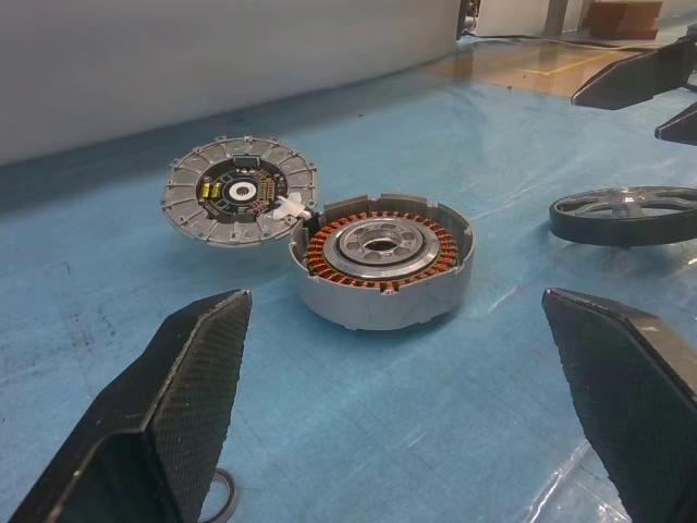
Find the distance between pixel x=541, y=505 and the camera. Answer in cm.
That's 14.0 centimeters.
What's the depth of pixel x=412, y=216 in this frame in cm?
It's roughly 25.0 centimeters from the lens.
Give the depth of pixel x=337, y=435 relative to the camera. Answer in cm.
Somewhere near 16.7 centimeters.
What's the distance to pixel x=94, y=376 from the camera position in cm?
I'd say 20.4 centimeters.
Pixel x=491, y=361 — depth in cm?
Around 19.3 centimeters.
